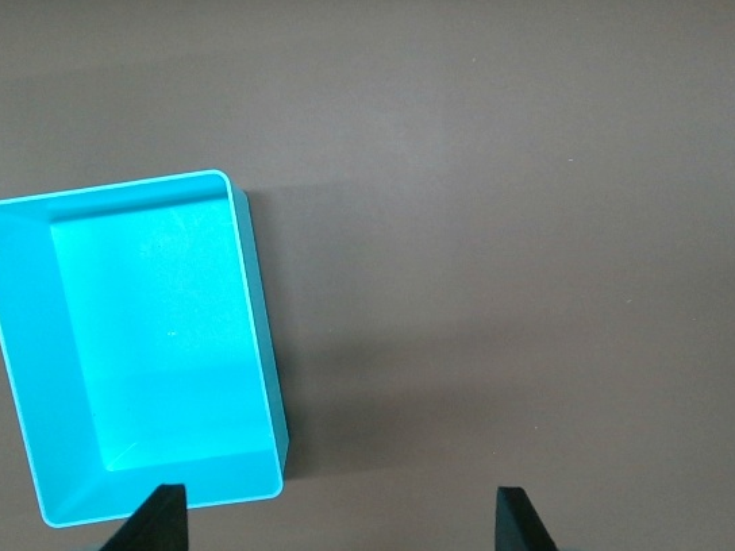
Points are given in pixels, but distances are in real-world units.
Question: How far apart, point to point, are pixel (581, 485) and pixel (64, 29)? Don't use digits.
Answer: seventy-seven centimetres

Question: which is deeper pixel (705, 162) or pixel (500, 507)
Answer: pixel (705, 162)

Question: What's the depth of pixel (534, 72) in this frame? Don't use digits.
Answer: fifty-six centimetres

Question: What is the direct line distance between pixel (222, 345) and pixel (500, 507)? Don't use digits.
Answer: fifty centimetres

Question: Find the distance between pixel (534, 72) and pixel (705, 162). Don't use digits.
Answer: twenty-two centimetres

Question: How far back from the lens is pixel (64, 29)? Don't use digits.
Answer: fifty-six centimetres

